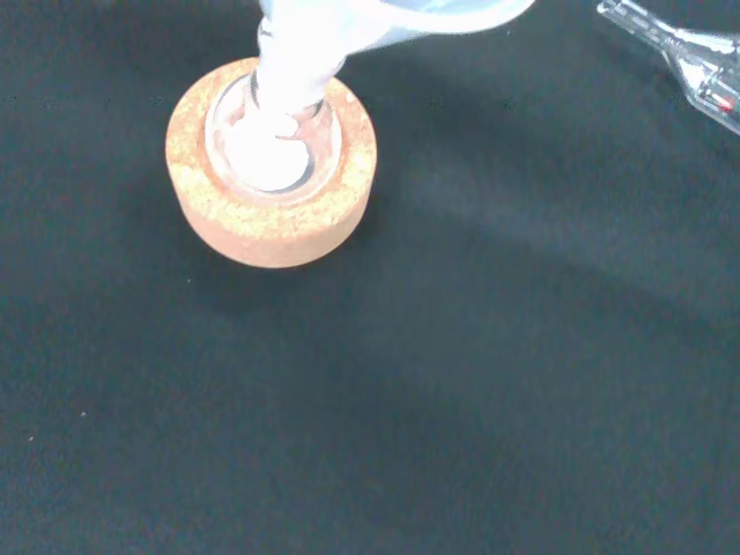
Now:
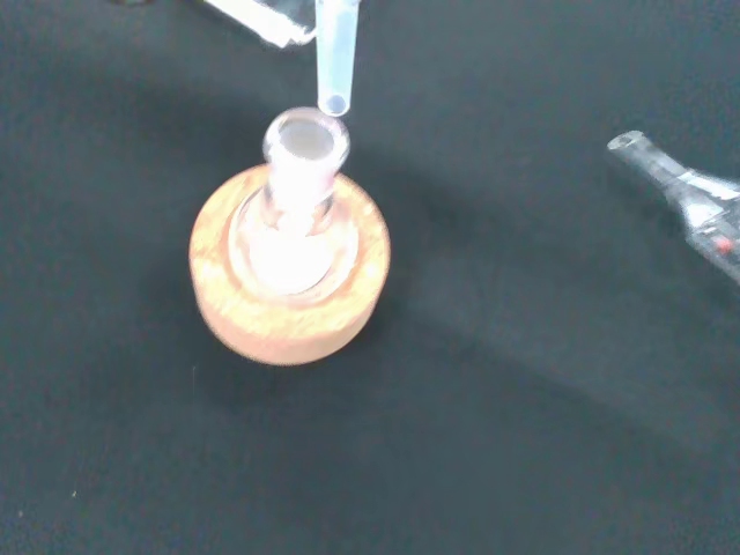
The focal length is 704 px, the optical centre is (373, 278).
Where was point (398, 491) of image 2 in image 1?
[410, 382]
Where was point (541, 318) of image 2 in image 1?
[542, 197]
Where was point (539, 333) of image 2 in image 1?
[540, 212]
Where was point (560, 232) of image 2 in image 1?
[554, 107]
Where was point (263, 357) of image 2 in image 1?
[260, 262]
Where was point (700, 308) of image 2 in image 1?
[705, 170]
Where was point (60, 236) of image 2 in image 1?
[33, 159]
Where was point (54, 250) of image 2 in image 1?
[29, 174]
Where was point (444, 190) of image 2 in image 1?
[429, 74]
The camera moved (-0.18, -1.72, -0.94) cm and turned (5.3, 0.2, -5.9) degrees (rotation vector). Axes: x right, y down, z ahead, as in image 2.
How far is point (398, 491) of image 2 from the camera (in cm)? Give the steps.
Match in image 1: (410, 382)
Lens distortion: small
With the camera's turn undone = (410, 382) rotated by (-5.3, -0.2, 5.9) degrees = (394, 453)
Parallax in y = 453 - 491 = -38 px
Pixels from centre = 453 - 278 = 175 px
Depth = (focal length * move down - pixels from centre * move ahead) / parallax = (704 * (-1.72) - 175 * (-0.94)) / (-38) = (-1210.88 - (-164.5)) / (-38) = -1046.38 / (-38) = 27.5 cm
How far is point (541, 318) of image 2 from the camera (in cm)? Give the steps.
Match in image 1: (542, 197)
Lens distortion: small
With the camera's turn undone = (542, 197) rotated by (-5.3, -0.2, 5.9) degrees = (543, 280)
Parallax in y = 280 - 318 = -38 px
Pixels from centre = 280 - 278 = 2 px
Depth = (focal length * move down - pixels from centre * move ahead) / parallax = (704 * (-1.72) - 2 * (-0.94)) / (-38) = (-1210.88 - (-1.88)) / (-38) = -1209 / (-38) = 31.8 cm
